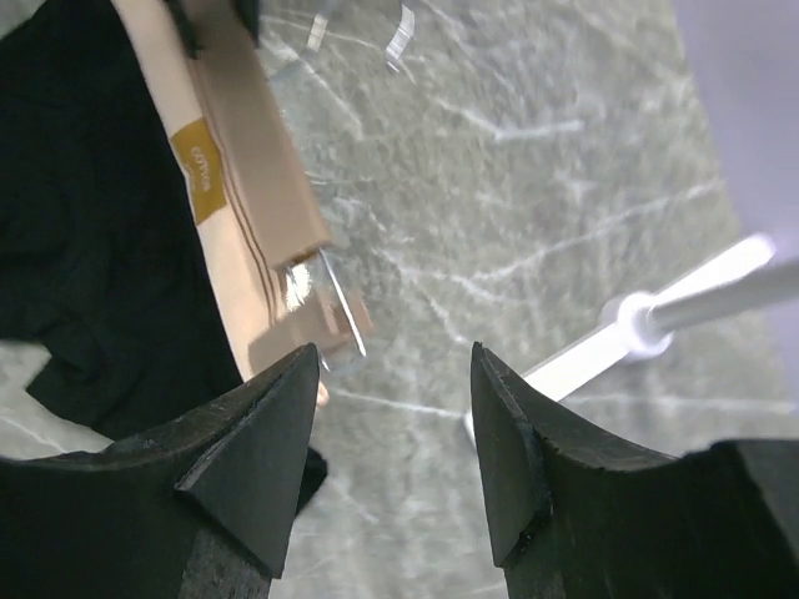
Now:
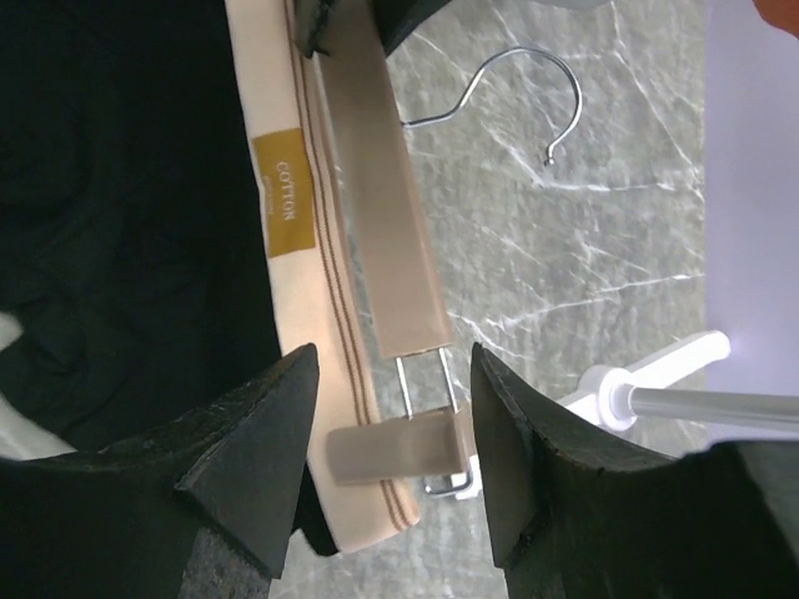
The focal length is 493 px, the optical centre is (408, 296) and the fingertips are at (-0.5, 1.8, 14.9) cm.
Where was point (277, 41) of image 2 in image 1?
[173, 55]
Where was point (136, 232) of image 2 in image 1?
[122, 253]
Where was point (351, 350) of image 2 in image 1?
[267, 279]
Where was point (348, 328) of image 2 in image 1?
[264, 262]
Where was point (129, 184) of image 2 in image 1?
[108, 216]
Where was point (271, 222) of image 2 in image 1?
[194, 197]
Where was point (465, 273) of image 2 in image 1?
[443, 235]
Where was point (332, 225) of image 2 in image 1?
[237, 184]
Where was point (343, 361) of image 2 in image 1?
[261, 289]
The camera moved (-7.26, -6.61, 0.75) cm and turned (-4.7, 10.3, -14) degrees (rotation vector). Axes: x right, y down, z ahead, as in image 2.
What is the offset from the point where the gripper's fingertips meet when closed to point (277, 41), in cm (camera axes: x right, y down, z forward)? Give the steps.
In image 1: (173, 55)
Lens distortion: small
With the camera's turn undone = (173, 55) rotated by (4.7, -10.3, 14) degrees = (122, -96)
Parallax in x = 122 − 277 = -155 px
Pixels from centre = 122 − 408 = -286 px
Depth = (focal length × move right − pixels from centre × move ahead) ÷ parallax = (493 × (-7.26) − (-286) × 0.75) ÷ (-155) = (-3579.18 − (-214.5)) ÷ (-155) = -3364.68 ÷ (-155) = 21.7 cm
Right of the camera ≈ -5.8 cm
Down from the camera ≈ -11.4 cm
From the fingertips = (right, down, depth) − fingertips = (-5.8, -11.4, 21.7) − (-0.5, 1.8, 14.9) = (-5.3, -13.2, 6.8) cm
If I closed now, would that point be between the fingertips? no
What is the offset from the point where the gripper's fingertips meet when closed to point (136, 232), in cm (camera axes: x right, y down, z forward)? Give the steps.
In image 1: (122, 253)
Lens distortion: small
With the camera's turn undone = (122, 253) rotated by (4.7, -10.3, 14) degrees = (11, 113)
Parallax in x = 11 − 136 = -125 px
Pixels from centre = 11 − 408 = -397 px
Depth = (focal length × move right − pixels from centre × move ahead) ÷ parallax = (493 × (-7.26) − (-397) × 0.75) ÷ (-125) = (-3579.18 − (-297.75)) ÷ (-125) = -3281.43 ÷ (-125) = 26.3 cm
Right of the camera = (x − centre x) × depth ÷ focal length = (136 − 408) × 26.3 ÷ 493 = -14.5 cm
Down from the camera = (y − centre y) × depth ÷ focal length = (232 − 296) × 26.3 ÷ 493 = -3.4 cm
From the fingertips = (right, down, depth) − fingertips = (-14.5, -3.4, 26.3) − (-0.5, 1.8, 14.9) = (-14.0, -5.2, 11.4) cm
If I closed now, would that point be between the fingertips? no
